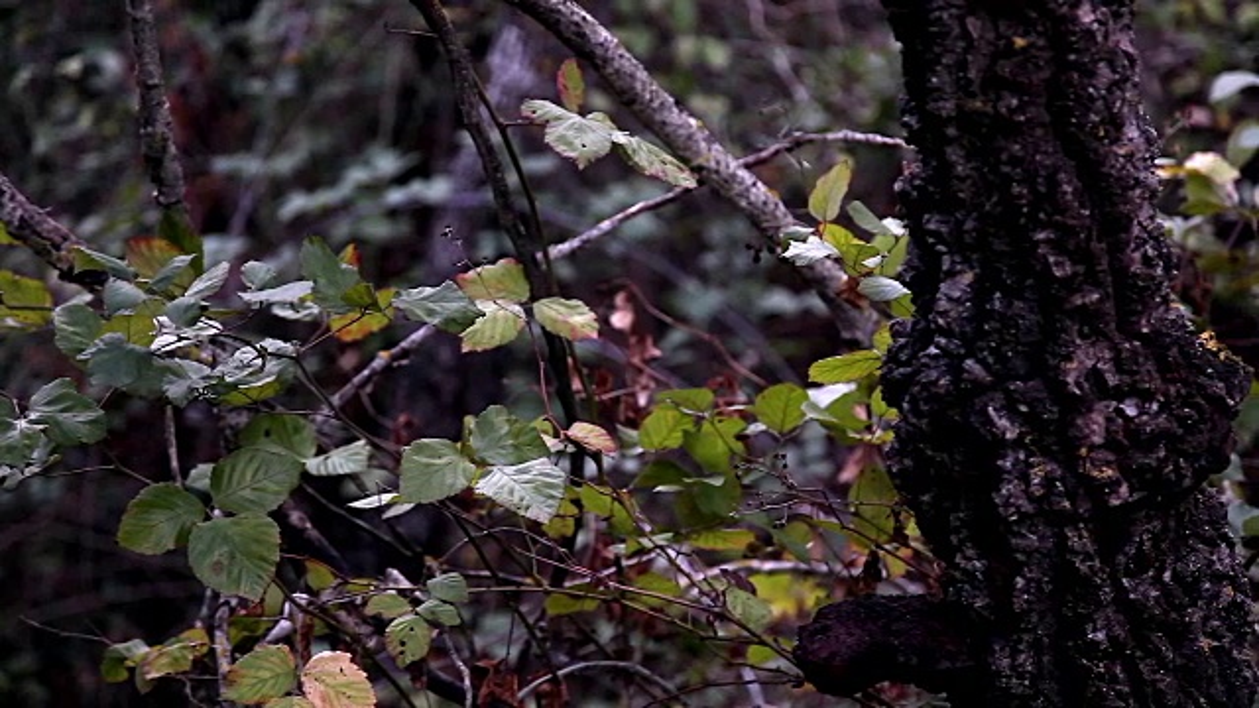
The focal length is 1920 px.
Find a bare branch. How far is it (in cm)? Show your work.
Location: (681, 193)
Endpoints: (551, 248), (898, 138)
Size in pixels = sqrt((898 - 551)^2 + (248 - 138)^2) = 364 px
Actual size ≈ 28.6 cm
Depth = focal length * actual size / size in pixels = 1920 * 28.6 / 364 = 150.9 cm
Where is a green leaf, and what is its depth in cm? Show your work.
Location: (571, 130)
Endpoints: (520, 107), (608, 150)
Size in pixels = sqrt((608 - 520)^2 + (150 - 107)^2) = 98 px
Actual size ≈ 6.3 cm
Depth = focal length * actual size / size in pixels = 1920 * 6.3 / 98 = 123.4 cm
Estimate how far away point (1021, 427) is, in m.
1.117
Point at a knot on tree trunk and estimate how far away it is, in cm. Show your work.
Location: (890, 646)
Endpoints: (795, 646), (974, 646)
Size in pixels = 974 - 795 = 179 px
Actual size ≈ 10.8 cm
Depth = focal length * actual size / size in pixels = 1920 * 10.8 / 179 = 115.8 cm
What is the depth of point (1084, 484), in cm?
111.7
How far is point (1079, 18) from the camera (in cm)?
109.3
